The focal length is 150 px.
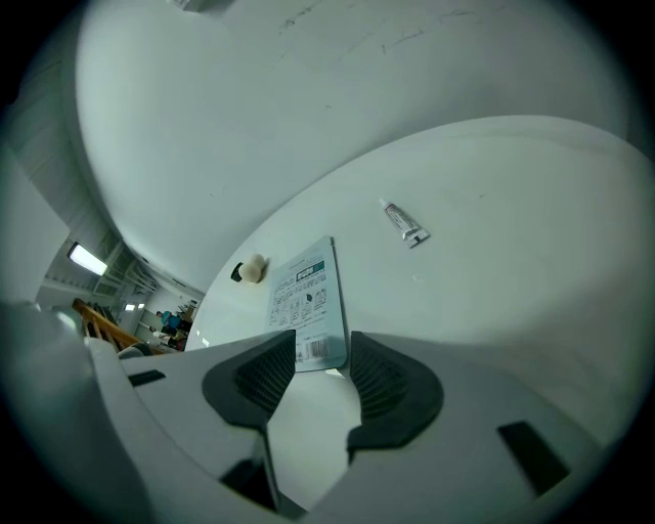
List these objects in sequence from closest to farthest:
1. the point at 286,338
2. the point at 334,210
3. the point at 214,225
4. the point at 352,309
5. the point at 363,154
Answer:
the point at 286,338 → the point at 352,309 → the point at 334,210 → the point at 363,154 → the point at 214,225

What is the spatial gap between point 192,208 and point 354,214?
760mm

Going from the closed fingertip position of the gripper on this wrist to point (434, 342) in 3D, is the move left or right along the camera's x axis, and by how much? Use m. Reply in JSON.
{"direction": "right", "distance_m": 0.071}

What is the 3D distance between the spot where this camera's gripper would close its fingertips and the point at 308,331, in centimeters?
3.5

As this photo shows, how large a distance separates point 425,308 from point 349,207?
167 mm

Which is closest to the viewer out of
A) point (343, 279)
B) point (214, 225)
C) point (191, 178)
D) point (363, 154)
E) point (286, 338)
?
point (286, 338)

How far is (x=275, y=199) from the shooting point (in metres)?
0.472

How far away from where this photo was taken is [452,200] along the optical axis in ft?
0.363

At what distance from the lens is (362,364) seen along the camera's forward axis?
80mm

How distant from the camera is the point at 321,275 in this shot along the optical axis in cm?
16.7

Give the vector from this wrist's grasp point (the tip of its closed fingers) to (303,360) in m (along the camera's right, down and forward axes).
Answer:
(-0.013, 0.037, 0.014)

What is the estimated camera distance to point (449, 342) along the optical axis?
0.067 m

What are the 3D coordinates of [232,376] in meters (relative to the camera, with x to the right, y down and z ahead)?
(-0.035, 0.044, 0.044)

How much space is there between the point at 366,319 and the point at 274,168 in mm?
439

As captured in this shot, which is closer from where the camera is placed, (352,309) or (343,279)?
(352,309)

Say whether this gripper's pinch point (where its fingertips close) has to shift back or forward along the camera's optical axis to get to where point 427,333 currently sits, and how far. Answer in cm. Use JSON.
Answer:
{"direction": "back", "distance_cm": 2.8}

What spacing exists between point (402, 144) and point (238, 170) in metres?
0.442

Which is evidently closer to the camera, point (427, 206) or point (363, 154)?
point (427, 206)

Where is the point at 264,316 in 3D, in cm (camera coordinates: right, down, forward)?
(-8.5, 8.1, 19.9)

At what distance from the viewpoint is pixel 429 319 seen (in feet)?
0.271

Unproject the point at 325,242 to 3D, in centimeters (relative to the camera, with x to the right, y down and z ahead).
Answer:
(0.0, -2.2, 19.8)

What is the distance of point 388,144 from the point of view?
254mm

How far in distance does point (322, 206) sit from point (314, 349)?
230 millimetres

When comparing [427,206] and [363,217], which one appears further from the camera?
[363,217]

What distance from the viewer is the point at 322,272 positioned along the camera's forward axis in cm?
16.9

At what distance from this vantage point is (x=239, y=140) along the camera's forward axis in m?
0.321
